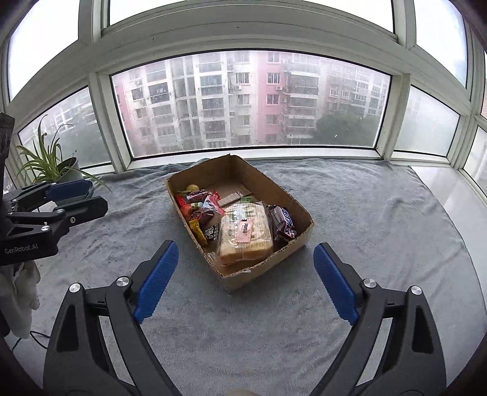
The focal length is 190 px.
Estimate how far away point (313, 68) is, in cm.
38.1
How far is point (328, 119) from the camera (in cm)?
47.9
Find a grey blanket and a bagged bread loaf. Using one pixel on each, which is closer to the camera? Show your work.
Grey blanket: at (271, 337), depth ≈ 19.0 cm
Bagged bread loaf: at (246, 238), depth ≈ 26.6 cm
Compare the depths: 19.0 < 26.6
Closer: grey blanket
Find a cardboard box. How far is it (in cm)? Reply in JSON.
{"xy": [225, 174], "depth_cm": 43.8}
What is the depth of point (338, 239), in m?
0.306
